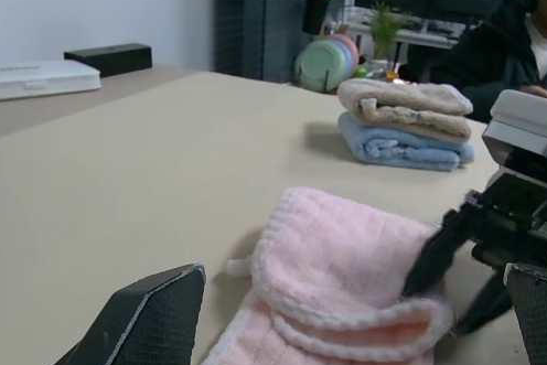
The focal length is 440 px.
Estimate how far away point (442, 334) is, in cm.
25.5
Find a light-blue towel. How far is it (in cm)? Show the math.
Location: (383, 146)
Edge pixels: (342, 133), (462, 164)
Size in the image = sqrt((462 - 342)**2 + (164 - 133)**2) = 124 px
Actual size ~ 15.8 cm
Distance = focal length * actual size / size in the image = 440 * 15.8 / 124 = 56.1 cm
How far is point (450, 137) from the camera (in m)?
0.54
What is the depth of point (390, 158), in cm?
54.2
